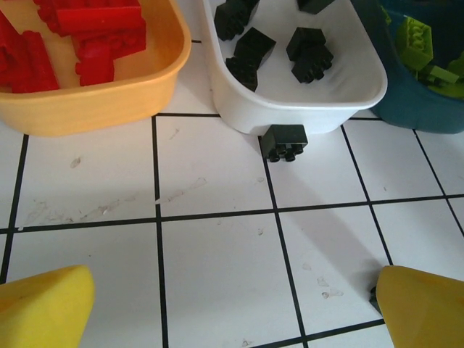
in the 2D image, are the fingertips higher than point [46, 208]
No.
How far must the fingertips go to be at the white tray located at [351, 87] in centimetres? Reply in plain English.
Measured at the fingertips, my distance to the white tray located at [351, 87] is 27.0 centimetres.
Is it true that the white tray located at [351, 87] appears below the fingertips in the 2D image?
No.
